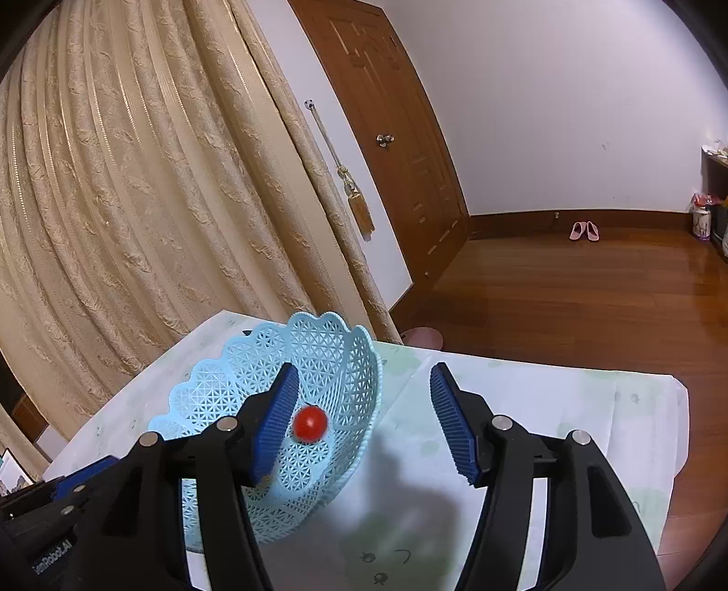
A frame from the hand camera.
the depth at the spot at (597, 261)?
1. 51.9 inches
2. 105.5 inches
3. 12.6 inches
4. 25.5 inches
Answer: 1
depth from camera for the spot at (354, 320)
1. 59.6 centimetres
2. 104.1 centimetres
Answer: 2
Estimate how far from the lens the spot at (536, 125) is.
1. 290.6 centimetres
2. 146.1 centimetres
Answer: 2
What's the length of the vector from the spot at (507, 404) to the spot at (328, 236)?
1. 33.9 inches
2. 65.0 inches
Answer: 1
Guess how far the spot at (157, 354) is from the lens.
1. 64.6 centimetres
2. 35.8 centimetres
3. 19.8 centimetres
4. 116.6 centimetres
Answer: 1
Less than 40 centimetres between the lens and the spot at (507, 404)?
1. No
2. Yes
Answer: 2
